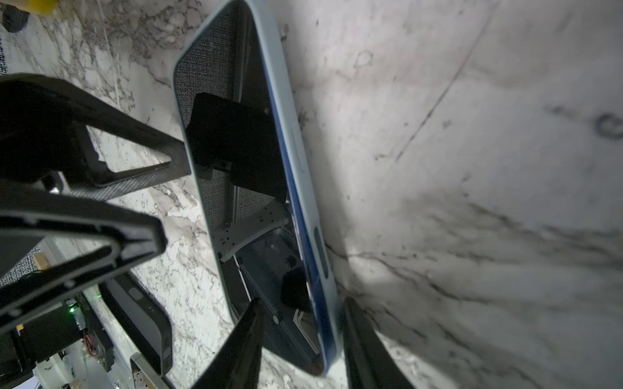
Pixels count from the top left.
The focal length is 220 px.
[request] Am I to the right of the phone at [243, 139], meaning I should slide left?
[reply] yes
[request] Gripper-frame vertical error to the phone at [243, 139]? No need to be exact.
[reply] 6 centimeters up
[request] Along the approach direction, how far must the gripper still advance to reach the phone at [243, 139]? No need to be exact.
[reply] 4 centimeters
